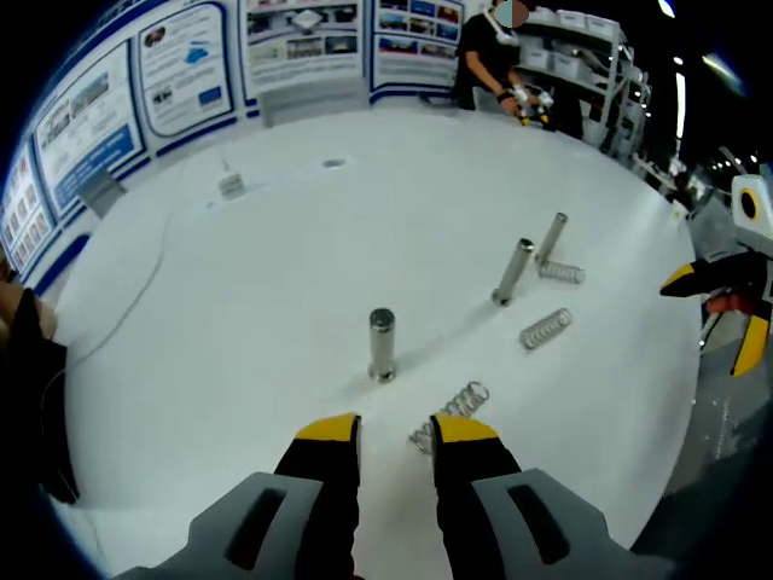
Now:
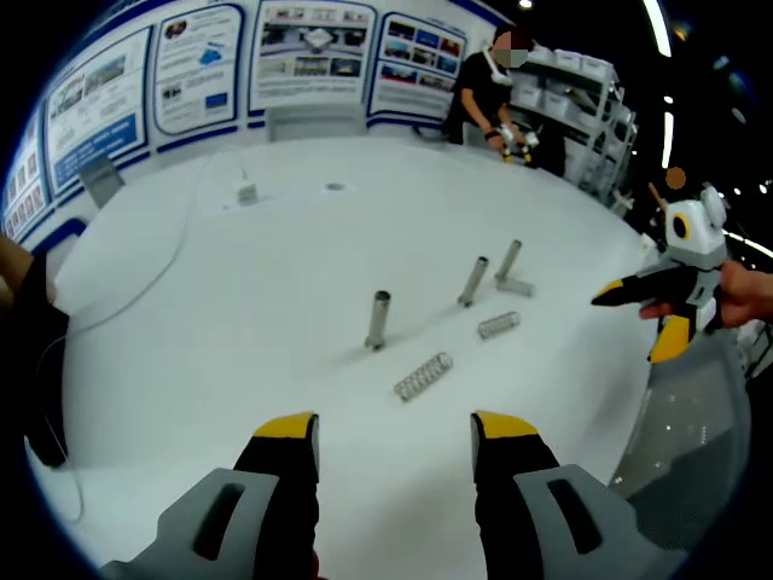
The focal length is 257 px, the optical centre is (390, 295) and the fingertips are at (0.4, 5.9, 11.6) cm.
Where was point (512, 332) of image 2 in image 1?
[562, 337]
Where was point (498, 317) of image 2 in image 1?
[545, 318]
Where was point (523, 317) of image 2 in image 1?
[573, 314]
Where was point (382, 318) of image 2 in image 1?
[386, 342]
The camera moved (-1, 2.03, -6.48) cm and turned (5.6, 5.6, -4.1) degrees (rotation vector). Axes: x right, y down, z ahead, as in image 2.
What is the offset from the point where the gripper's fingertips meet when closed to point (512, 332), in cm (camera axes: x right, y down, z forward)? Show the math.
Same point in image 1: (562, 337)
Lens distortion: too large to triangulate
Depth by eye ≈ 24.5 cm
Right of the camera ≈ 12.7 cm
Down from the camera ≈ 3.9 cm
Offset = (right, down, depth) − fingertips = (12.7, 3.9, 24.5) − (0.4, 5.9, 11.6) = (12.3, -2.0, 12.9) cm
Between the fingers? no
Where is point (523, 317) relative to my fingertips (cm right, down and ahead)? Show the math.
Same point in image 1: (573, 314)
Lens distortion: significant, but it mostly cancels in the depth
Without the rotation = (573, 314) rotated by (-5.6, -5.6, 4.1) degrees = (537, 349)
Parallax in y = 349 − 317 = 32 px
Pixels from centre = 349 − 295 = 54 px
Depth = (focal length × move down − pixels from centre × move ahead) ÷ parallax = (257 × 2.03 − 54 × (-6.48)) ÷ 32 = (521.71 − (-349.92)) ÷ 32 = 871.63 ÷ 32 = 27.2 cm
Right of the camera ≈ 15.6 cm
Down from the camera ≈ 2.5 cm
Offset = (right, down, depth) − fingertips = (15.6, 2.5, 27.2) − (0.4, 5.9, 11.6) = (15.2, -3.4, 15.6) cm
Between the fingers? no
